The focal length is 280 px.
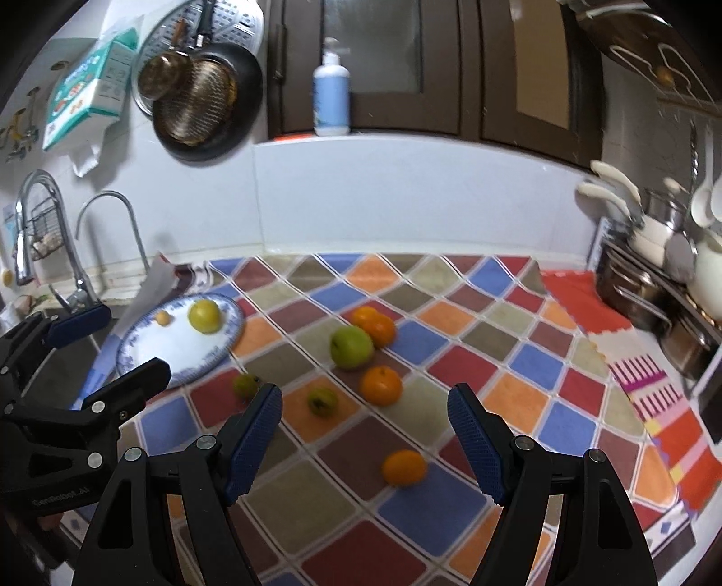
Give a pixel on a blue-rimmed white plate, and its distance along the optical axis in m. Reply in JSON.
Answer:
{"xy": [149, 343], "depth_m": 0.331}

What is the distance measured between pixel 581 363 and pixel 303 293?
0.45m

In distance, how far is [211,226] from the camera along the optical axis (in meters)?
0.46

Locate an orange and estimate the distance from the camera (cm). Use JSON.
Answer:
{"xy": [404, 468], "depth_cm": 19.2}

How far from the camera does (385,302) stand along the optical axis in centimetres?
43.3

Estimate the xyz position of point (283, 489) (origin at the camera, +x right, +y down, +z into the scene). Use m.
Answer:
(-0.069, 0.152, 0.192)

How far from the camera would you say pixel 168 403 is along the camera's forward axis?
0.25m

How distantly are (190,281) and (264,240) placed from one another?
183 millimetres

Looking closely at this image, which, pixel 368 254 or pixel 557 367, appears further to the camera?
pixel 368 254

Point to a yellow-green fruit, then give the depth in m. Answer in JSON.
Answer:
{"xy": [204, 317], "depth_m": 0.338}

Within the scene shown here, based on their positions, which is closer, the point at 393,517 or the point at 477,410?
the point at 477,410

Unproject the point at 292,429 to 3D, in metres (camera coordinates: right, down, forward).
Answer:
(-0.071, 0.116, 0.245)

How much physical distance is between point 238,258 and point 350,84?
15.39 inches

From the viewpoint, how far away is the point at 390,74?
0.38 m

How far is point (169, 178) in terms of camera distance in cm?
39.4

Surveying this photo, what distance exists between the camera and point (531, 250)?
502 millimetres

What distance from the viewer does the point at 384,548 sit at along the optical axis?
0.497ft

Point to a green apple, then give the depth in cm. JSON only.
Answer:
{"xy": [351, 346], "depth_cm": 29.2}

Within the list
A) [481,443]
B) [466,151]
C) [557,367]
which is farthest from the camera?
[466,151]

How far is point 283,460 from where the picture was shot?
217 millimetres

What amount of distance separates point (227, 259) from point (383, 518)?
48.3cm
